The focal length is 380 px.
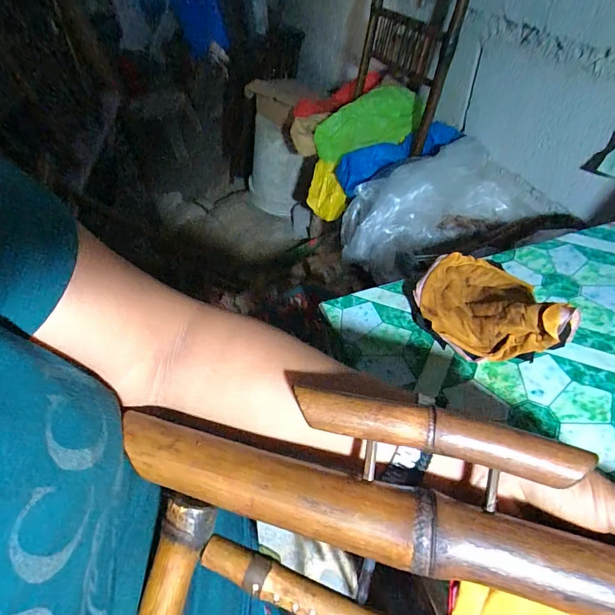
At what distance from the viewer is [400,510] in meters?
0.195

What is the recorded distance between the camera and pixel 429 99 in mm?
783

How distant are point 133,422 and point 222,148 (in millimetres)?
2095

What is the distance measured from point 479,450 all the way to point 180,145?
2.361 metres

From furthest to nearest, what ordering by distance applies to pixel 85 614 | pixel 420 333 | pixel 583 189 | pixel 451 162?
pixel 451 162 > pixel 583 189 > pixel 420 333 > pixel 85 614

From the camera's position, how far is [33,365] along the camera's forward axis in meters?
0.174

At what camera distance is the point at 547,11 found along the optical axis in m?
0.561

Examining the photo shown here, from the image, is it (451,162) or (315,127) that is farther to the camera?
(315,127)

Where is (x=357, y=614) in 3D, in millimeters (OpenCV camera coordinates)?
(27, 163, 200)

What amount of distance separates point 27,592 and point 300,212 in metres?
1.234

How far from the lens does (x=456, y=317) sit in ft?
1.269

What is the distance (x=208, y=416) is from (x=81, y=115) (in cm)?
159.1

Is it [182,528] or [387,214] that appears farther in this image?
[387,214]

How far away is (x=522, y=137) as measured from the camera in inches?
27.02

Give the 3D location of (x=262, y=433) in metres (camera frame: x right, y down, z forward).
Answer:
(-0.030, 0.083, 0.247)

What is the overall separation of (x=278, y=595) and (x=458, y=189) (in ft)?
2.285

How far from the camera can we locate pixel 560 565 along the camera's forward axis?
178 millimetres

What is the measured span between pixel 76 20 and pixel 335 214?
127.7 cm

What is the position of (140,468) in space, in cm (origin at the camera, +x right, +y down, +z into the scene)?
(-9.9, 9.5, 22.2)

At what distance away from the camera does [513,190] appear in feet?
2.332

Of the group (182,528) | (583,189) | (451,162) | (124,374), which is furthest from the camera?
(451,162)

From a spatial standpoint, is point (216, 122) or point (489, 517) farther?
point (216, 122)

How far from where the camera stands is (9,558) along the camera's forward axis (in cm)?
14.6
